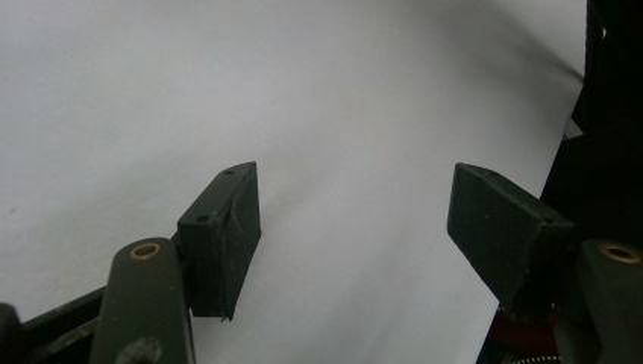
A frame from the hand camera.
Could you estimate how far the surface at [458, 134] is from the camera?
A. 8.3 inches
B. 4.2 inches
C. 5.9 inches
A. 8.3 inches
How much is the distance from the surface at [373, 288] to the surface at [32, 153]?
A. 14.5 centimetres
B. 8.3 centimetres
A. 14.5 centimetres
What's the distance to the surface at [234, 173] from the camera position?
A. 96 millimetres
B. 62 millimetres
A. 96 millimetres
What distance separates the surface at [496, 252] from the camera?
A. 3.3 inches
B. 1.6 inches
A. 3.3 inches
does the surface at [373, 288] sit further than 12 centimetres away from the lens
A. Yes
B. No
A. Yes
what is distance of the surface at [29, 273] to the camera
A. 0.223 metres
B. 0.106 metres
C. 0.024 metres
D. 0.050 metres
B. 0.106 metres
